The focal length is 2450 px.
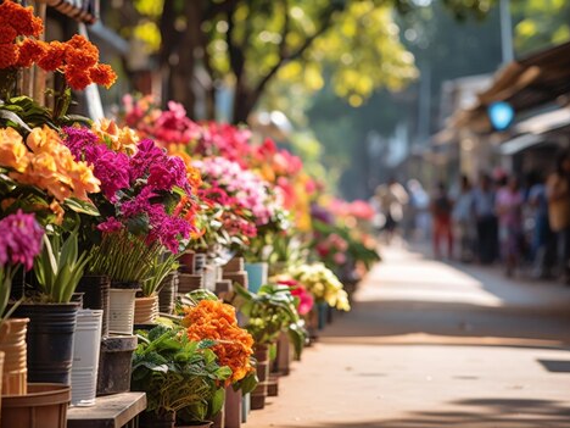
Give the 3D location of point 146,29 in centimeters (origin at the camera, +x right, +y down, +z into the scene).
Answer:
(-288, -383, 5096)

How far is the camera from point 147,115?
21.2 m

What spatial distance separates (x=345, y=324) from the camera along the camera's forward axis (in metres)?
26.1

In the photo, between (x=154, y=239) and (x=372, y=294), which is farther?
(x=372, y=294)

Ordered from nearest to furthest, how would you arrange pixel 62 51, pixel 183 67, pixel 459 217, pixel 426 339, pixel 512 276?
1. pixel 62 51
2. pixel 426 339
3. pixel 183 67
4. pixel 512 276
5. pixel 459 217

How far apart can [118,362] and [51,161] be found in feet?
6.16

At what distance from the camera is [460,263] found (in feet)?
185

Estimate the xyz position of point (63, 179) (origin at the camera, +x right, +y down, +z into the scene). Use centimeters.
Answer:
(-76, -12, 840)

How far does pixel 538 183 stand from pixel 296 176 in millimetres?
16679

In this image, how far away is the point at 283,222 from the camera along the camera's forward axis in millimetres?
18185

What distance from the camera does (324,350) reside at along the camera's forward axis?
2125 centimetres

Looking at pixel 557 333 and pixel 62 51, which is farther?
pixel 557 333

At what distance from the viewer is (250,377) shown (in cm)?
1270

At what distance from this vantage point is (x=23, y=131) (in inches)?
406

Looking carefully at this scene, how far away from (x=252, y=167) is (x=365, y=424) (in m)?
8.76

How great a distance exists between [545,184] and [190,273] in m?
33.4

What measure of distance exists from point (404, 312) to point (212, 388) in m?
18.8

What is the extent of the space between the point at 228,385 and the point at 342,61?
45.4 metres

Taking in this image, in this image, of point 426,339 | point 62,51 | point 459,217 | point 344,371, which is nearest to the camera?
point 62,51

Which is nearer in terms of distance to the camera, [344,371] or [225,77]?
[344,371]

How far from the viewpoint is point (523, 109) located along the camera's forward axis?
38770 mm

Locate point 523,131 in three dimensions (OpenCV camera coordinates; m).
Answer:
(4.00, -1.39, 41.16)

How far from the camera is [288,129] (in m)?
46.9
